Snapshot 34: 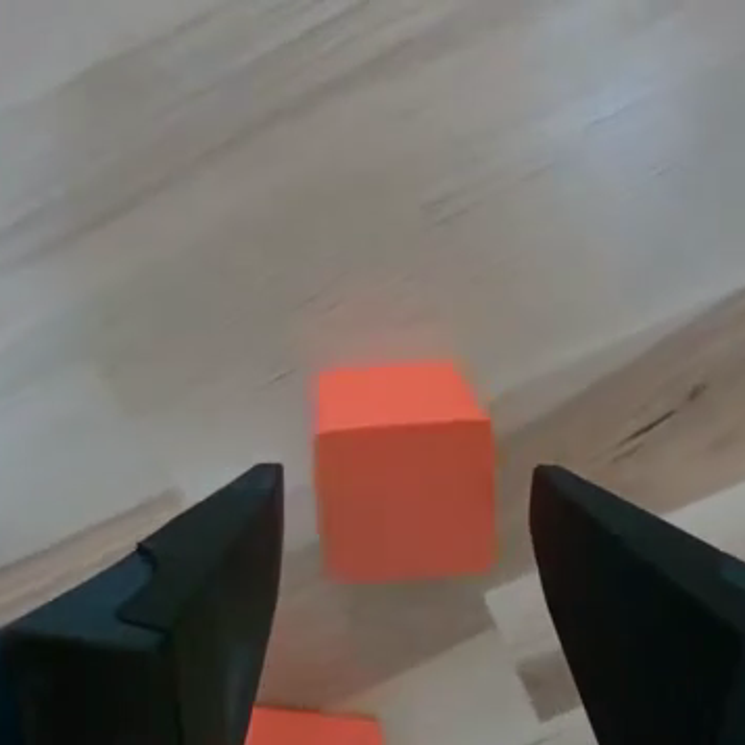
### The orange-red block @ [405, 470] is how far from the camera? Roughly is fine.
11 cm.

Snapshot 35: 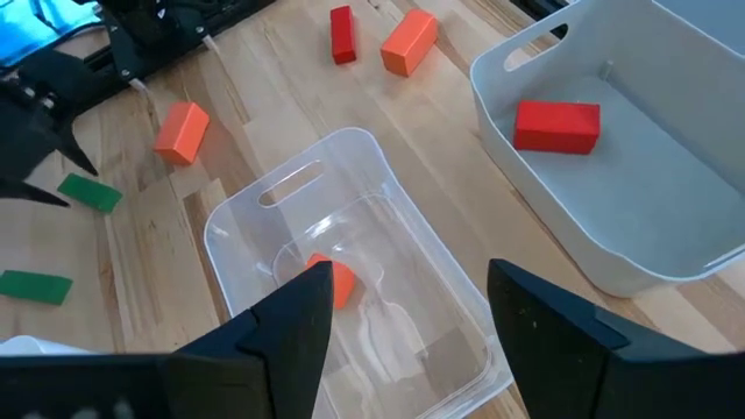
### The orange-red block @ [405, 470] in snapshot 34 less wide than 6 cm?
Yes.

